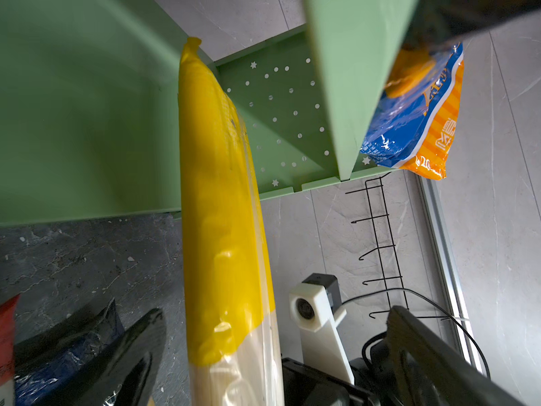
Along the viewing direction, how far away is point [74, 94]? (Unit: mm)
about 138mm
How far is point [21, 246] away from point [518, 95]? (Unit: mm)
about 908mm
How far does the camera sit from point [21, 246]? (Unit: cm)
about 20.1cm
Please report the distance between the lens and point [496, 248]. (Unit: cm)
about 53.3cm
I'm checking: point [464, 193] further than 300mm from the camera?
yep
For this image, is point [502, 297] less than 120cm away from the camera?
yep
